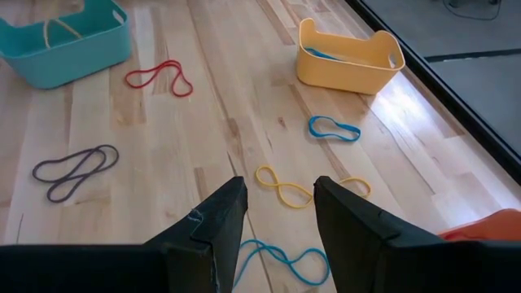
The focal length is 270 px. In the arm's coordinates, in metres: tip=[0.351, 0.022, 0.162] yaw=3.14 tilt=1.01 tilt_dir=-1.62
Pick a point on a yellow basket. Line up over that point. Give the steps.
Yellow basket: at (343, 72)
Going straight down, the gripper lands at: (255, 275)
Error right in the image ~ 0.119 m
Error up in the image ~ 0.257 m
Image right, in the arm's axes = (cos(yaw), sin(yaw)) = (cos(3.14), sin(3.14)) = (-1.000, 0.002)
Image up, in the arm's axes = (-sin(yaw), cos(yaw)) = (-0.002, -1.000)
Move = error right * image right + error up * image up = 0.119 * (-1.000, 0.002) + 0.257 * (-0.002, -1.000) = (-0.120, -0.257) m
New position = tip + move = (0.351, 0.022) + (-0.120, -0.257) = (0.231, -0.235) m
Length of the move = sqrt((-0.120)**2 + (-0.257)**2) = 0.284 m
Lined up to begin with (within 0.02 m)? 0.284 >= 0.02, so no
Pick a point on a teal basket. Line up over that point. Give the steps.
Teal basket: at (76, 57)
Going straight down, the gripper lands at: (255, 275)
Error right in the image ~ -0.236 m
Error up in the image ~ 0.239 m
Image right, in the arm's axes = (cos(yaw), sin(yaw)) = (cos(3.14), sin(3.14)) = (-1.000, 0.002)
Image up, in the arm's axes = (-sin(yaw), cos(yaw)) = (-0.002, -1.000)
Move = error right * image right + error up * image up = -0.236 * (-1.000, 0.002) + 0.239 * (-0.002, -1.000) = (0.236, -0.239) m
New position = tip + move = (0.351, 0.022) + (0.236, -0.239) = (0.587, -0.217) m
Length of the move = sqrt(0.236**2 + (-0.239)**2) = 0.336 m
Lined up to begin with (within 0.02 m)? 0.336 >= 0.02, so no
